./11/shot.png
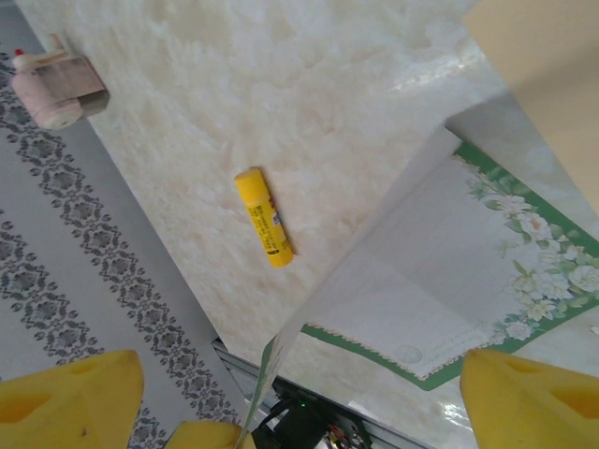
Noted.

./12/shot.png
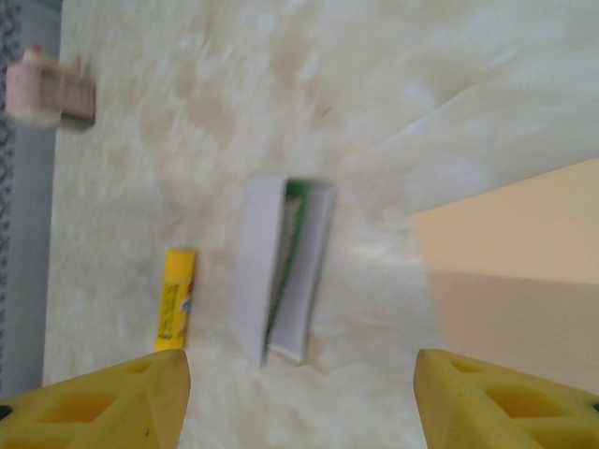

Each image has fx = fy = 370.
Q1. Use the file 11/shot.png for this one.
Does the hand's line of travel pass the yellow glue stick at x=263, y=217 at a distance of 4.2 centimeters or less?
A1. no

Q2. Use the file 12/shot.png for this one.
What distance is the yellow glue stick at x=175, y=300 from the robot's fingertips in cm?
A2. I'd put it at 26.2 centimeters.

